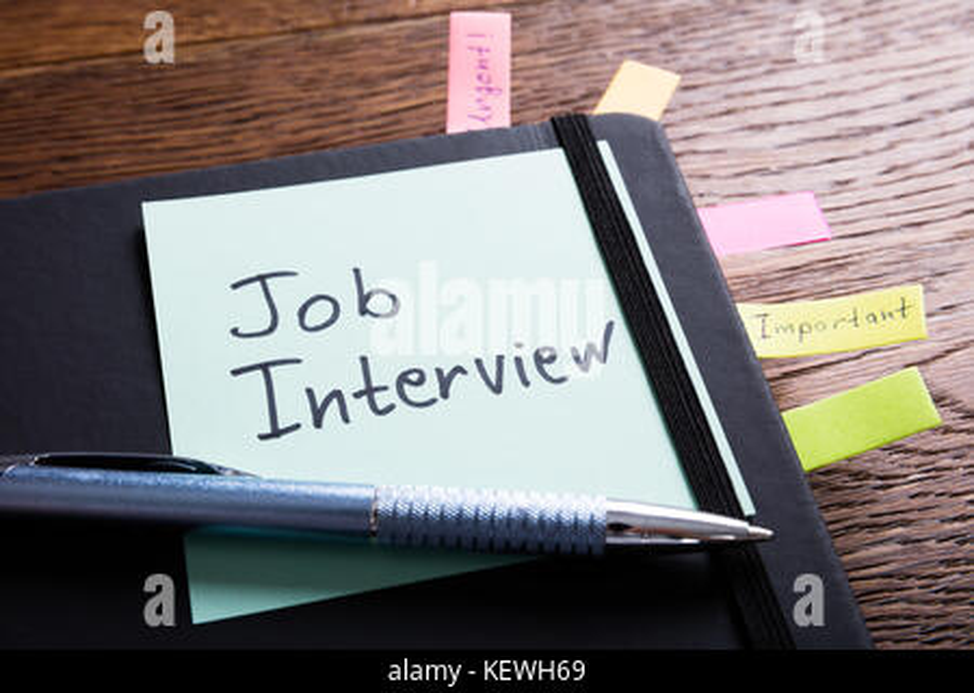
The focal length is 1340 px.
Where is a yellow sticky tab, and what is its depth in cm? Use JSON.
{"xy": [836, 323], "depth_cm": 20.7}
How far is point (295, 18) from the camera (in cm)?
23.8
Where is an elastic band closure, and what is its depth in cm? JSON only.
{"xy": [669, 375], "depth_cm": 19.3}
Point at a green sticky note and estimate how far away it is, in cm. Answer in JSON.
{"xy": [399, 356], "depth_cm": 19.5}
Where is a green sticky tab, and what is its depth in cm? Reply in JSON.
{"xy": [860, 419], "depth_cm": 20.0}
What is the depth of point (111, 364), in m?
0.194
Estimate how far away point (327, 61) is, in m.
0.233
